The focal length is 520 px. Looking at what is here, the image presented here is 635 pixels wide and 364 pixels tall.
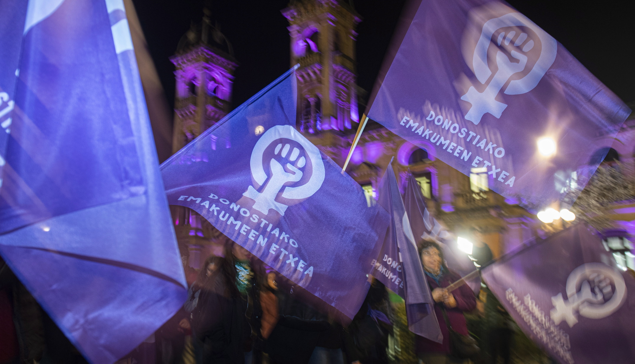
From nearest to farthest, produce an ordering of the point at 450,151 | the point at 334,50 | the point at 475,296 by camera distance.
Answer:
1. the point at 450,151
2. the point at 475,296
3. the point at 334,50

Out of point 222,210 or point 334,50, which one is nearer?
point 222,210

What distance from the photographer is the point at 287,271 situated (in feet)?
15.3

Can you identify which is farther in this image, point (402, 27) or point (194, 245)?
point (194, 245)

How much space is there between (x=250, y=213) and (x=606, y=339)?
3.16 m

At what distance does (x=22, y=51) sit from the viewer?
1.95m

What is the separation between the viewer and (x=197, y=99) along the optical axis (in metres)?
43.4

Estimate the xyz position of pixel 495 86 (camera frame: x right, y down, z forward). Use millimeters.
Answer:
(1568, -849, 4715)

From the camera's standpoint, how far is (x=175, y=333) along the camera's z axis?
6060 millimetres

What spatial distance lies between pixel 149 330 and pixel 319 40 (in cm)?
3392

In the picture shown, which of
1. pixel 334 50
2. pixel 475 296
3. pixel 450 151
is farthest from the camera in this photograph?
pixel 334 50

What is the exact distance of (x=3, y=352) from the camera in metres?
2.74

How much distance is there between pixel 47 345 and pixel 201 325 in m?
1.62

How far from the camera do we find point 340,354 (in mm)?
5559

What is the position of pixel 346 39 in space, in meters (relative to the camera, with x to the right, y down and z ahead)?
(1.97, -9.73, 35.54)

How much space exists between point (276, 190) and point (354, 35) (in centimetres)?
3346

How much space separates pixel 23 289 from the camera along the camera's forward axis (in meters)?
2.85

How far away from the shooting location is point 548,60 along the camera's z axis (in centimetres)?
468

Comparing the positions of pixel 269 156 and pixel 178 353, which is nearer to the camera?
pixel 269 156

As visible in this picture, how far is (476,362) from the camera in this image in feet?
28.5

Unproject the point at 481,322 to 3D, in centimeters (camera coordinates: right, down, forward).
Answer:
(254, 220, 837)

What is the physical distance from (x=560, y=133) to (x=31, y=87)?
4.11 m

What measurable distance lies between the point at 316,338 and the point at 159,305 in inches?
144
